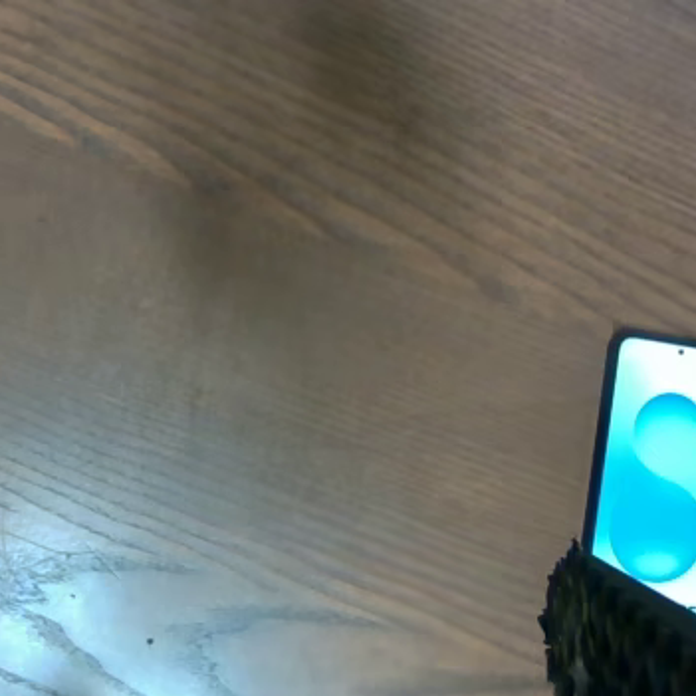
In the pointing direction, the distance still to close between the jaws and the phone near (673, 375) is 24 centimeters.
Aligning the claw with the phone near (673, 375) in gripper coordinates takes 23 centimeters to the right and 9 centimeters down.
